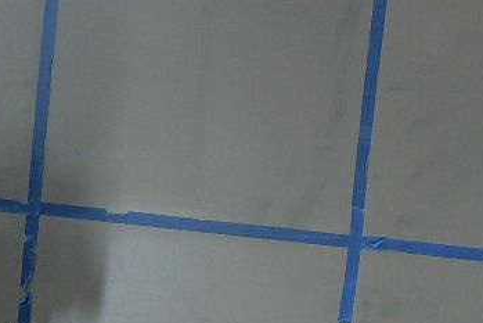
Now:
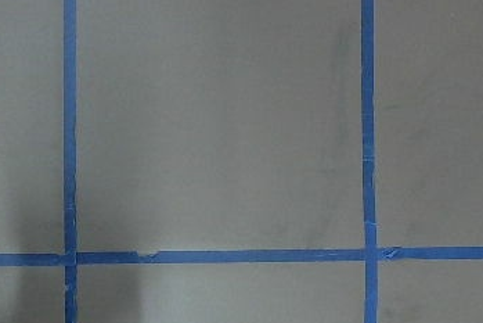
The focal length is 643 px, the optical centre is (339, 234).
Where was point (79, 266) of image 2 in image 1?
[42, 217]
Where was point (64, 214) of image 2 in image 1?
[31, 159]
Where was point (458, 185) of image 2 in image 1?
[455, 180]
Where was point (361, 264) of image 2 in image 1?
[344, 250]
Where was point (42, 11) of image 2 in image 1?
out of view
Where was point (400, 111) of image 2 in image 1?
[405, 94]
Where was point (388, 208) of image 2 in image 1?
[378, 195]
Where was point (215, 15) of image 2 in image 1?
out of view
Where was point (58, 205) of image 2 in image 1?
[26, 149]
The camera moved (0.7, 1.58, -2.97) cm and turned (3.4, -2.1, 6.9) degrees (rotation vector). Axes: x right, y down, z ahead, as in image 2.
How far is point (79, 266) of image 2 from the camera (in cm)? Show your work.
Match in image 1: (42, 217)
Lens distortion: small
Without the rotation = (42, 217) rotated by (-3.4, 2.1, -6.9) degrees = (72, 289)
Parallax in y = 289 - 266 = 23 px
Pixels from centre = 289 - 234 = 55 px
Depth = (focal length * move down - pixels from centre * move ahead) / parallax = (643 * 1.58 - 55 * (-2.97)) / 23 = (1015.94 - (-163.35)) / 23 = 1179.29 / 23 = 51.3 cm
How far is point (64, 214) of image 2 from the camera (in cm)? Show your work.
Match in image 1: (31, 159)
Lens distortion: small
Without the rotation = (31, 159) rotated by (-3.4, 2.1, -6.9) degrees = (56, 234)
Parallax in y = 234 - 214 = 20 px
Pixels from centre = 234 - 234 = 0 px
Depth = (focal length * move down - pixels from centre * move ahead) / parallax = (643 * 1.58 - 0 * (-2.97)) / 20 = (1015.94 - 0) / 20 = 1015.94 / 20 = 50.8 cm
